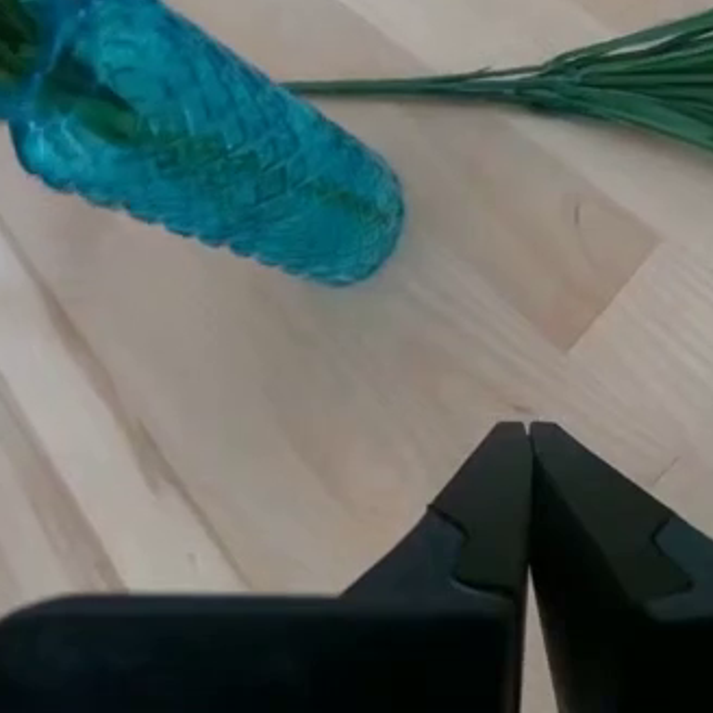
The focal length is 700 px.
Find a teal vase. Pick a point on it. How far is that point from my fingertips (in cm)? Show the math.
Where the fingertips would meet: pixel (531, 445), depth: about 10.9 cm
Teal vase: pixel (240, 170), depth: about 17.2 cm
Forward = object depth - fingertip depth = 17.2 - 10.9 = 6.3 cm
Right of the fingertips: about -6.6 cm
Down from the fingertips: about -5.7 cm
Total distance = sqrt(forward^2 + right^2 + down^2) = sqrt(6.3^2 + (-6.6)^2 + (-5.7)^2) = 10.8 cm
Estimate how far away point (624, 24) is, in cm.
23.4
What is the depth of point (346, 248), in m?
0.218
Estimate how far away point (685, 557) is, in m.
0.064
